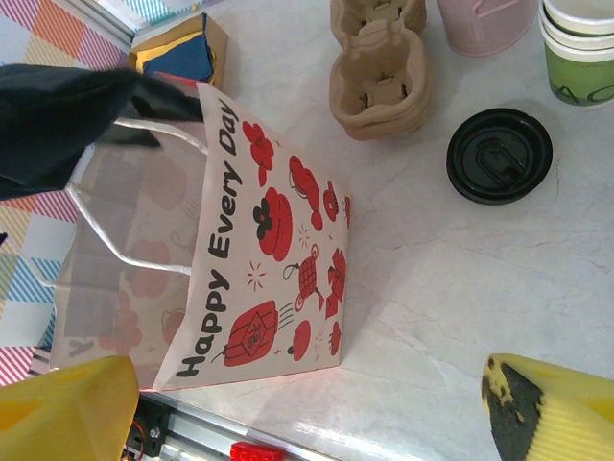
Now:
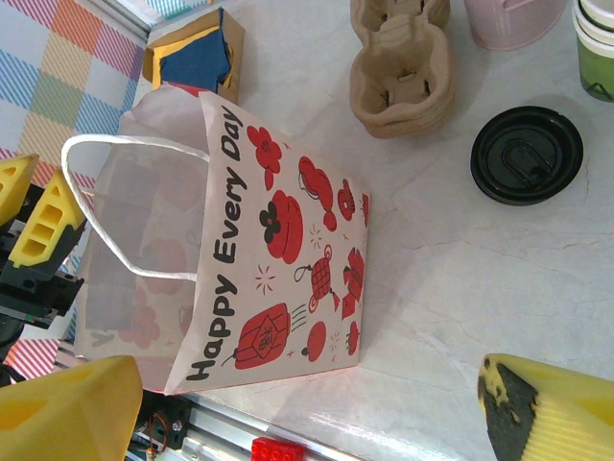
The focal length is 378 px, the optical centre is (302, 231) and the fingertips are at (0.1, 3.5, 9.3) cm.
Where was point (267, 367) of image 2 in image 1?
[254, 365]
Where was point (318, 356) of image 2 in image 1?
[303, 355]
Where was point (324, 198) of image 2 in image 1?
[312, 197]
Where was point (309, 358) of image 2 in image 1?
[294, 357]
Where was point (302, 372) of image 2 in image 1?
[287, 371]
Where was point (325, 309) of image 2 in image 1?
[310, 308]
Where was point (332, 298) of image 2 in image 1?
[317, 297]
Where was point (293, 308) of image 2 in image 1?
[280, 306]
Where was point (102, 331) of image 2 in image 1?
[81, 339]
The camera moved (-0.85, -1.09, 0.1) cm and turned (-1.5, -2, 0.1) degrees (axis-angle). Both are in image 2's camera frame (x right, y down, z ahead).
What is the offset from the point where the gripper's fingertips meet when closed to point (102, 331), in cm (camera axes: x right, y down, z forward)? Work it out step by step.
Match in image 1: (81, 339)
Lens distortion: small
Corrected for the turn = (81, 339) rotated by (1.5, 2, -0.1) degrees = (100, 327)
Shift in y = 327 − 331 = -4 px, too small to triangulate
Depth ≈ 29.8 cm
Right of the camera = (x − centre x) × depth / focal length = (102 − 302) × 29.8 / 378 = -15.8 cm
Down from the camera = (y − centre y) × depth / focal length = (331 − 231) × 29.8 / 378 = 7.9 cm
From the fingertips = (right, down, depth) − fingertips = (-15.8, 7.9, 29.8) − (0.1, 3.5, 9.3) = (-15.9, 4.4, 20.5) cm
Between the fingers? no
